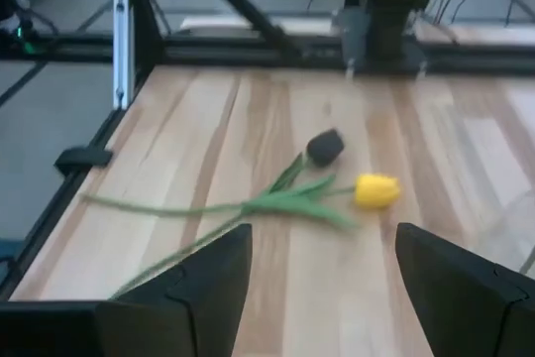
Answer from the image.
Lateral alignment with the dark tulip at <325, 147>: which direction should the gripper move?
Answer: right
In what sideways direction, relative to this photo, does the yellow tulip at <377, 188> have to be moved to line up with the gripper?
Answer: left
